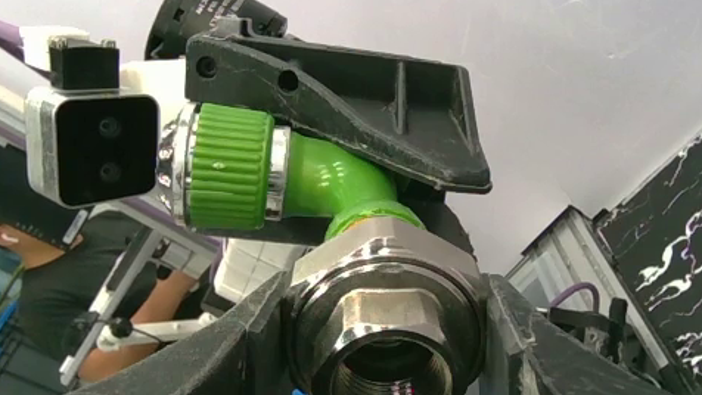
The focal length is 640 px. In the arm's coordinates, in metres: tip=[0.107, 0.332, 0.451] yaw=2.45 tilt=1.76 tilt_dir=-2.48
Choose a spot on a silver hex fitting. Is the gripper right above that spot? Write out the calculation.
Silver hex fitting: at (387, 288)
Going straight down, the gripper lands: below the picture
Offset right in the picture: about 0.016 m
Offset up in the picture: about -0.023 m (measured parallel to the ground, though from here the point appears above the landing spot)
Picture right, in the arm's axes = (cos(yaw), sin(yaw)) = (cos(2.45), sin(2.45)) = (-0.770, 0.638)
Picture up, in the arm's axes = (-sin(yaw), cos(yaw)) = (-0.638, -0.770)
Move = offset right * picture right + offset up * picture up = 0.016 * (-0.770, 0.638) + (-0.023) * (-0.638, -0.770) = (0.002, 0.028) m
Goal = tip + move = (0.107, 0.332) + (0.002, 0.028) = (0.109, 0.360) m
Distance to move = sqrt(0.002^2 + 0.028^2) = 0.028 m
Lined up (within 0.02 m)? 0.028 >= 0.02, so no
